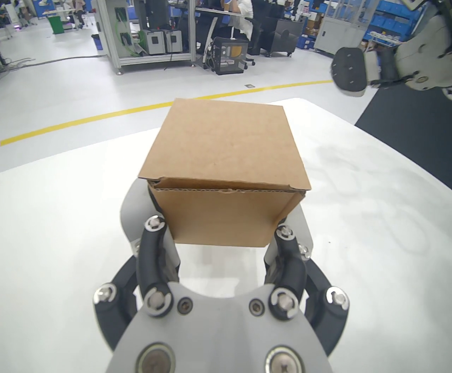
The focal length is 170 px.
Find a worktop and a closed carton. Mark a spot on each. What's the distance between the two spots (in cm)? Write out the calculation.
Worktop: pixel (71, 212), depth ≈ 20.9 cm
Closed carton: pixel (222, 155), depth ≈ 8.8 cm
Difference in the image plane ≈ 20.0 cm
Depth difference = 20.9 − 8.8 = 12.1 cm
Straight-line distance = √(difference in the image plane² + depth difference²) = √(20.0² + 12.1²) = 23.4 cm
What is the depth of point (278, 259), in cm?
8.4
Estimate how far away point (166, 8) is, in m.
2.34
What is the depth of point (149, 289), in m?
0.06
